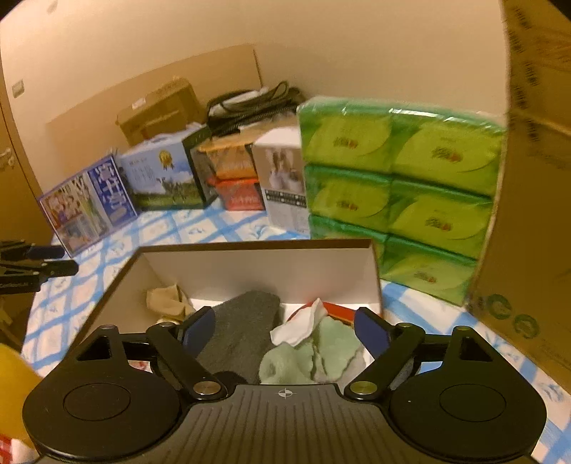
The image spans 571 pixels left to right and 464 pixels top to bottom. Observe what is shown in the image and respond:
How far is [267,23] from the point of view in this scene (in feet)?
3.59

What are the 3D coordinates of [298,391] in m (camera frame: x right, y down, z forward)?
(0.003, 0.034, 0.057)

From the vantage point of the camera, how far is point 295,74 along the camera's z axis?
3.879 feet

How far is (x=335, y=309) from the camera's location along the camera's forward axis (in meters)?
0.33

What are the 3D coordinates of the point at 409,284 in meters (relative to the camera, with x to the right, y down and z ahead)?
(0.182, 0.055, 0.359)

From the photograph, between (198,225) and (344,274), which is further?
(198,225)

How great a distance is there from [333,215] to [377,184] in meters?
0.09

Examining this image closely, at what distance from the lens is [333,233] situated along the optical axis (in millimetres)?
408

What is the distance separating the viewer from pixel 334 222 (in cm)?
39.7

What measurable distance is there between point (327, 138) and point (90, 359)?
342 millimetres

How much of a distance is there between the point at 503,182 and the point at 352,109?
0.644 feet

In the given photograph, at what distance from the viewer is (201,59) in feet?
4.04

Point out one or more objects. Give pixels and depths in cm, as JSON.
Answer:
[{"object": "small white cloth", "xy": [299, 326], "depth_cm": 29.8}, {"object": "grey felt cloth", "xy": [242, 328], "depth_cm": 31.4}, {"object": "pale green fluffy towel", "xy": [313, 351], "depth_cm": 27.3}, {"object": "brown-rimmed white cardboard box", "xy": [257, 266], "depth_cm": 34.9}]

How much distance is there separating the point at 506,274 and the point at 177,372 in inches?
12.99

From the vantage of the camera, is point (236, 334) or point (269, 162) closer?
point (236, 334)

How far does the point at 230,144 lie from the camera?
0.54 metres

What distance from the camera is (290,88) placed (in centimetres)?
117.1
